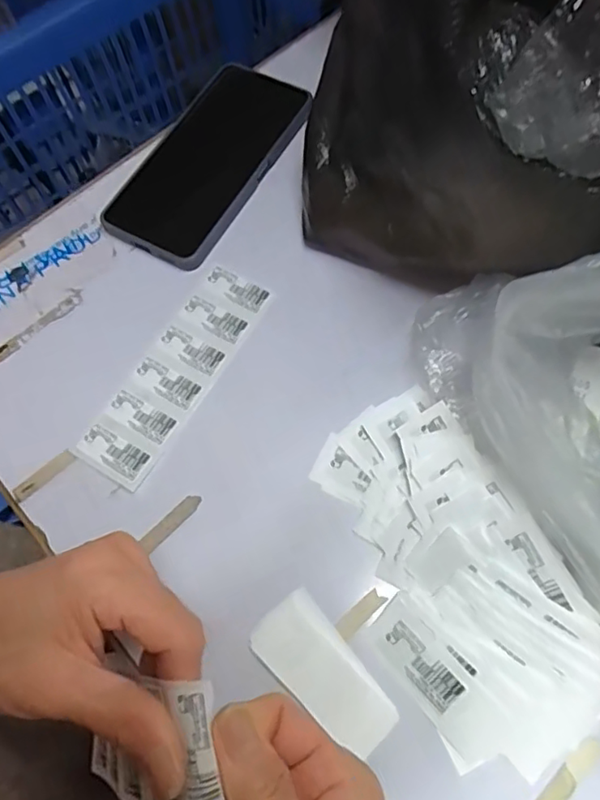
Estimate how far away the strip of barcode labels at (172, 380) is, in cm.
35.5
